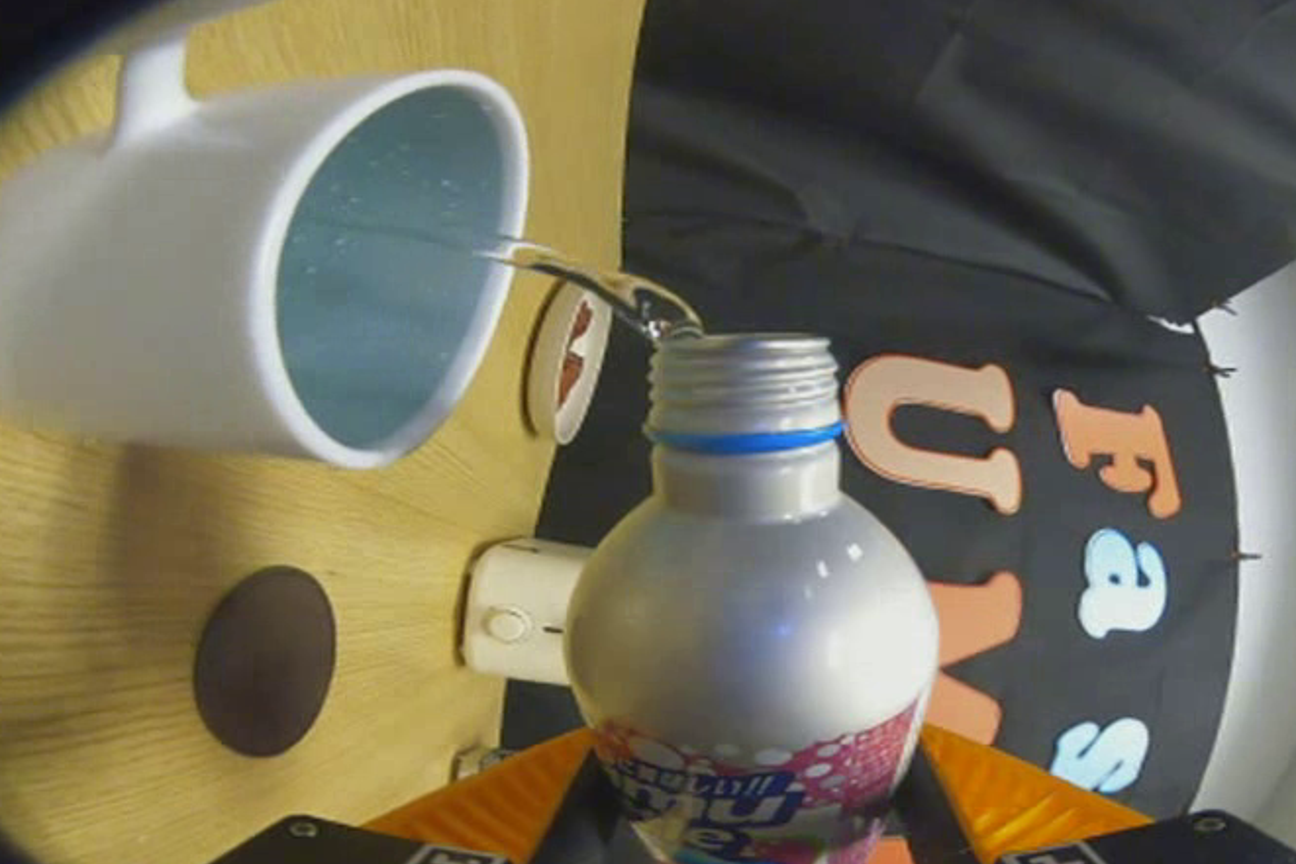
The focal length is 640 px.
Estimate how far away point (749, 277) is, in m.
0.882
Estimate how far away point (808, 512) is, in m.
0.097
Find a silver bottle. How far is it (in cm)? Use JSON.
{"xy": [753, 637], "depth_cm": 8.8}
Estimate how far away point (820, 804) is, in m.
0.099
